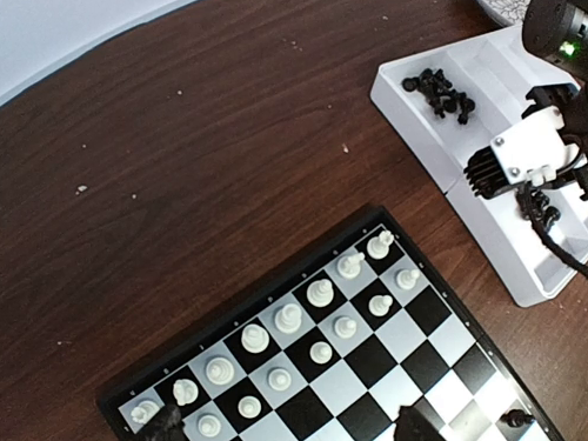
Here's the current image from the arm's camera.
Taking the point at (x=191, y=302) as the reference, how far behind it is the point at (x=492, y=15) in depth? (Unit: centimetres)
16.5
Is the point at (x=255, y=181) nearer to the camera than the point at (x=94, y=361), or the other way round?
point at (x=94, y=361)
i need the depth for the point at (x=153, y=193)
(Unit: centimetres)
33.6
